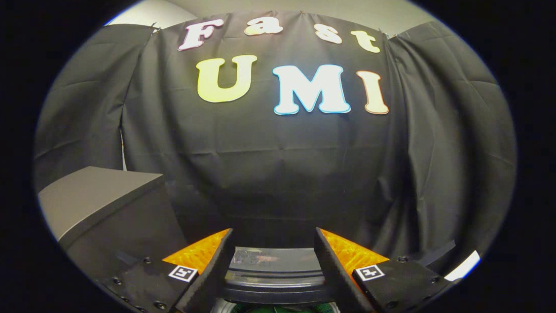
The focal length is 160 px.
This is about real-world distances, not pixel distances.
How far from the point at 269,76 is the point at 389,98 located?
683mm

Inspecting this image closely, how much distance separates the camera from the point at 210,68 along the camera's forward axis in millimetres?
668

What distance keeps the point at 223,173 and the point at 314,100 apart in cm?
58.0

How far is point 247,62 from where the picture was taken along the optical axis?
68.8cm

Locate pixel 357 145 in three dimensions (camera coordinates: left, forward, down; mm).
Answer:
(-393, 745, -68)

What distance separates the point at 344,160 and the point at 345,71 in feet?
1.775

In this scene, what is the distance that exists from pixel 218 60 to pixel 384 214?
142.8 centimetres

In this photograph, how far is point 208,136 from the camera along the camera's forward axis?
0.712 metres

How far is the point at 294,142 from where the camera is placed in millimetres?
732

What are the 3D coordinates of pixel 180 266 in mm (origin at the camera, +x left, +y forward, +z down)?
(57, 59, 73)

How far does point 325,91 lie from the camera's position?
2.315ft

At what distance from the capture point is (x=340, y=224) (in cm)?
80.8

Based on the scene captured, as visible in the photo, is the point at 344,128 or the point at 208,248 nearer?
the point at 208,248

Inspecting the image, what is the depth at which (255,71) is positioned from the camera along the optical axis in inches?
27.55

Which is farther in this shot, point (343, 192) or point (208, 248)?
point (343, 192)

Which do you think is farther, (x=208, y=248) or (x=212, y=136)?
(x=212, y=136)

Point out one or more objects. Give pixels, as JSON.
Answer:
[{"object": "grey box", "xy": [96, 201]}, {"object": "dark lid", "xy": [268, 259]}, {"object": "top-loading washer", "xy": [275, 287]}]

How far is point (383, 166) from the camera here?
31.14 inches
